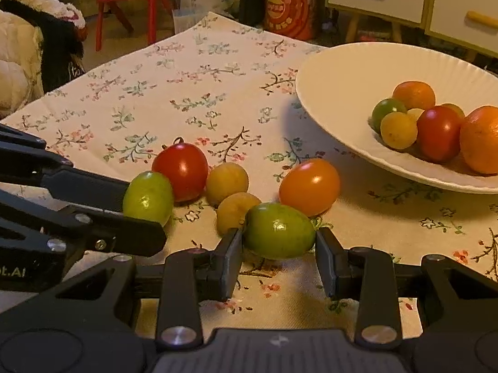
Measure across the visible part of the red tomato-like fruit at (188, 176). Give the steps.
Actual span ≈ 3.6 cm
Edges: (167, 147), (201, 194)
Span in pixels = √((201 - 167)² + (194 - 147)²) = 58 px
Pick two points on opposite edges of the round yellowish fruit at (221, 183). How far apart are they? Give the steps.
Actual span ≈ 2.7 cm
Edges: (205, 192), (245, 171)
Span in pixels = √((245 - 205)² + (192 - 171)²) = 45 px
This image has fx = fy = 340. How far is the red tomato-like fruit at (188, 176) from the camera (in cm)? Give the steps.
Distance = focal length × actual span / span in pixels = 340 × 3.6 / 58 = 21.1 cm
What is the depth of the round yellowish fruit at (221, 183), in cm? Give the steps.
Distance = focal length × actual span / span in pixels = 340 × 2.7 / 45 = 20.4 cm
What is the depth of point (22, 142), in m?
0.147
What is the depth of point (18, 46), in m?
0.409
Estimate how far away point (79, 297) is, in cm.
7.0
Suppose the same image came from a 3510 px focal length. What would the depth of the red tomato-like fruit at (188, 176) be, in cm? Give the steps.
Distance = focal length × actual span / span in pixels = 3510 × 3.6 / 58 = 217.9 cm
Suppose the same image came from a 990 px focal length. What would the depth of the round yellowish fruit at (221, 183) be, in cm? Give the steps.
Distance = focal length × actual span / span in pixels = 990 × 2.7 / 45 = 59.4 cm
